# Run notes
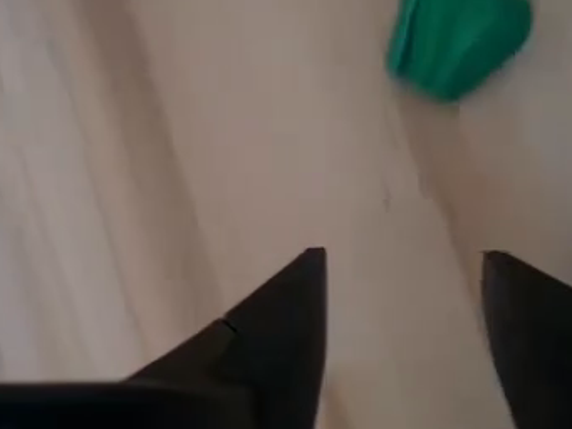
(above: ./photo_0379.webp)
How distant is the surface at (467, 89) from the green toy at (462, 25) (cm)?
approximately 2.9 centimeters
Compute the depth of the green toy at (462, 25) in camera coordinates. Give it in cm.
approximately 18.5 centimeters
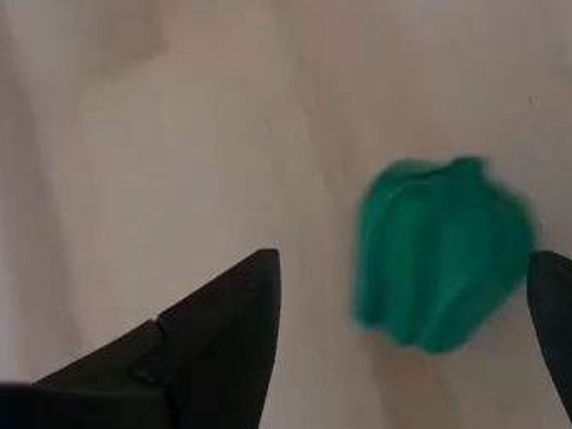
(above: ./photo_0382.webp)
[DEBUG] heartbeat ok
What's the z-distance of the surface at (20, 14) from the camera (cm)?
approximately 26.3 centimeters
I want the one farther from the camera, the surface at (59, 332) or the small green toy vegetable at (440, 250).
the surface at (59, 332)
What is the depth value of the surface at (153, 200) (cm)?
approximately 22.3 centimeters
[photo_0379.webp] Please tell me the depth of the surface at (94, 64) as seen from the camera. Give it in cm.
approximately 29.2 centimeters
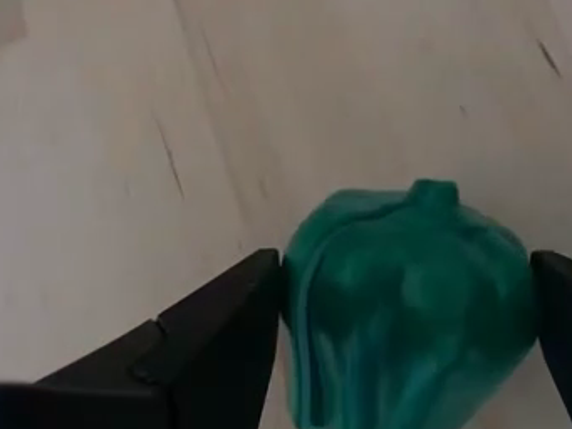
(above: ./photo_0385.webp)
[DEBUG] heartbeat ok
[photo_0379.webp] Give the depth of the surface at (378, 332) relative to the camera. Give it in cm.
approximately 24.3 centimeters
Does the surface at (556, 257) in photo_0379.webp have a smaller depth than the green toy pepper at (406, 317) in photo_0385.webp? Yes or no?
no
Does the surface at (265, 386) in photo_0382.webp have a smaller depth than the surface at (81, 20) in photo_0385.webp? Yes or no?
yes
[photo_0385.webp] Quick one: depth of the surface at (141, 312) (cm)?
approximately 15.3 centimeters
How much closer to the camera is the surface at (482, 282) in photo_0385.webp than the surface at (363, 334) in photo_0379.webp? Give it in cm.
15.1 centimeters
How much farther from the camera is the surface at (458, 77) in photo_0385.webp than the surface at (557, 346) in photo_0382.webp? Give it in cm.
4.1 centimeters
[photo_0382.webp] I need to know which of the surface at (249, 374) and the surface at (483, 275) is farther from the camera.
the surface at (483, 275)
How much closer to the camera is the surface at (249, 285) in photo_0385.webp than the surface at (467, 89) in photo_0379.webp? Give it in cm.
11.6 centimeters
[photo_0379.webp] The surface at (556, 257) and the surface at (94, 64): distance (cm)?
approximately 24.4 centimeters
